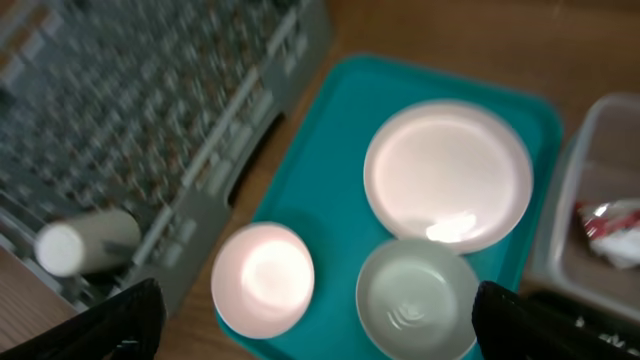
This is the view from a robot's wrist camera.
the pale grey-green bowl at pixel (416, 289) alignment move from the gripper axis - Right 0.107 m and down 0.186 m.
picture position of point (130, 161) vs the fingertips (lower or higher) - Higher.
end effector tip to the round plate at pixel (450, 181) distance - 0.336 m.
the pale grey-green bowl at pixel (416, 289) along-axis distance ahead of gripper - 0.200 m.
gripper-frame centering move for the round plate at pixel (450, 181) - Right 0.158 m and down 0.093 m.
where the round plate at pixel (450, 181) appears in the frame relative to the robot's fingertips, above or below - Above.
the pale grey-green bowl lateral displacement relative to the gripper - Right 0.107 m.
